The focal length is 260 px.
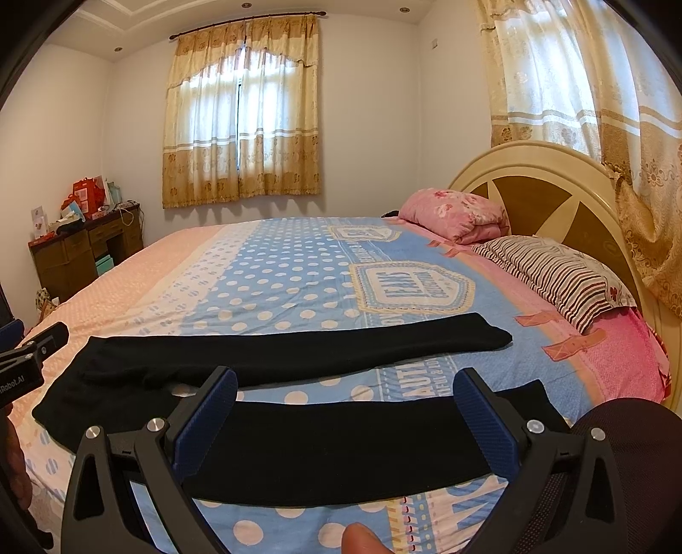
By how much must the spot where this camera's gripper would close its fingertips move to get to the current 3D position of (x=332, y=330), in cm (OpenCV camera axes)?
(-2.1, 3.0, 33.9)

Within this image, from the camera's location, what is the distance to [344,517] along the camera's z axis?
0.636ft

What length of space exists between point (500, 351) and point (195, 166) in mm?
2521

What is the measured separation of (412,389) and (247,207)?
2282mm

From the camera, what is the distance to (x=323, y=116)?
6.300 feet

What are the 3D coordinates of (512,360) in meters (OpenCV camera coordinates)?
(0.295, 0.116, 0.381)

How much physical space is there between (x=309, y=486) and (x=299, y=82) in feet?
8.405

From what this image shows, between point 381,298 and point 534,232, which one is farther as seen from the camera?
point 534,232

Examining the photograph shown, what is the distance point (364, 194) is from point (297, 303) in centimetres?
196.5

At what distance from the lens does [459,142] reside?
1.489 m

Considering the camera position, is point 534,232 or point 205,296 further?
point 534,232

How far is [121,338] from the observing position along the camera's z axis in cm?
38.7

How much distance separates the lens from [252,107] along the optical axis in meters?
1.755

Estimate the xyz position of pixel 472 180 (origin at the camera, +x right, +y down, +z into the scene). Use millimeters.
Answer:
(812, -721, 1403)

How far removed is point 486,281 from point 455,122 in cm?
149.1

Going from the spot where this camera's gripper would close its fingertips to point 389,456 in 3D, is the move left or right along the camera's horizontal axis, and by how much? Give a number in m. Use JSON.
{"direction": "right", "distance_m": 0.050}

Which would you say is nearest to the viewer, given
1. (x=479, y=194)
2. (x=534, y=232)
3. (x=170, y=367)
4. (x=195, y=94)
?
(x=170, y=367)

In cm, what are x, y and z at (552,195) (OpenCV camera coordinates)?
(90.8, -42.7, 80.8)

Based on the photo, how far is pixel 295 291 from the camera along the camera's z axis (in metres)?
0.615

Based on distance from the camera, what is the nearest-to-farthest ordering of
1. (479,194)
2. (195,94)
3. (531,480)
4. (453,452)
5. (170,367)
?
(531,480) → (453,452) → (170,367) → (479,194) → (195,94)

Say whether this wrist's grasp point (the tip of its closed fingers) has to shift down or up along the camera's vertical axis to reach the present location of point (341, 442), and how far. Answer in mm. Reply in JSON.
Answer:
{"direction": "down", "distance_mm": 132}

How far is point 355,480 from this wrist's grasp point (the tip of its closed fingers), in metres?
0.189

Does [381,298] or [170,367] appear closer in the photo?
[170,367]

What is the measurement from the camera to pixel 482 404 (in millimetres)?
81

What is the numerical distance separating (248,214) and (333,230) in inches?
53.36

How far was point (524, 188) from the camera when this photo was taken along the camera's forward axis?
0.977 metres

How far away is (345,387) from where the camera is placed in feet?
1.145
